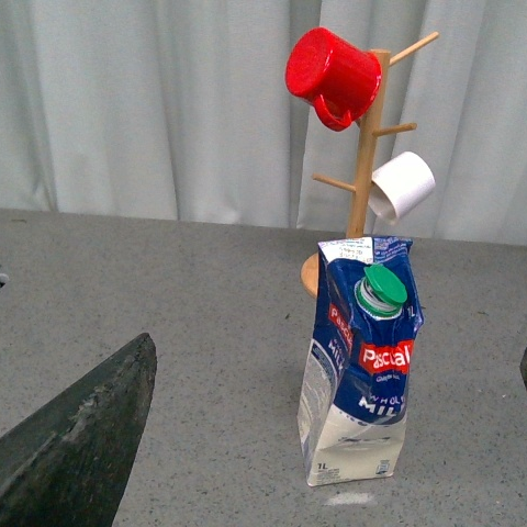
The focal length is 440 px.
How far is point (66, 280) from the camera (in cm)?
57.1
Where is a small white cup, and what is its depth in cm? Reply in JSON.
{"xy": [404, 184], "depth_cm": 51.6}
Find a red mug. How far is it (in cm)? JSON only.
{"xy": [331, 75], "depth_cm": 39.7}
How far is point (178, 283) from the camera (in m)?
0.578
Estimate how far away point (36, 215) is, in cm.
70.7
